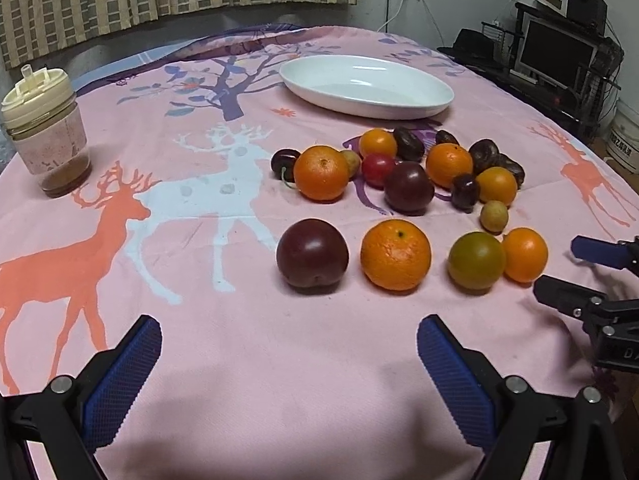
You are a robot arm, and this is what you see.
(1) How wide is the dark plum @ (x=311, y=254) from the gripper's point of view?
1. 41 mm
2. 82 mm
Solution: 1. 41 mm
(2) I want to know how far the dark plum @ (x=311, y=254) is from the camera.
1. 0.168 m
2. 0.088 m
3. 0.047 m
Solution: 1. 0.168 m
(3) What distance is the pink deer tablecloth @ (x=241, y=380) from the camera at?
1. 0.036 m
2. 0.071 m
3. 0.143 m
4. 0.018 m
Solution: 3. 0.143 m
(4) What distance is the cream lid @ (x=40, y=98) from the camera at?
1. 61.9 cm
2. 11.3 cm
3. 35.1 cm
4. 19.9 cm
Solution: 4. 19.9 cm
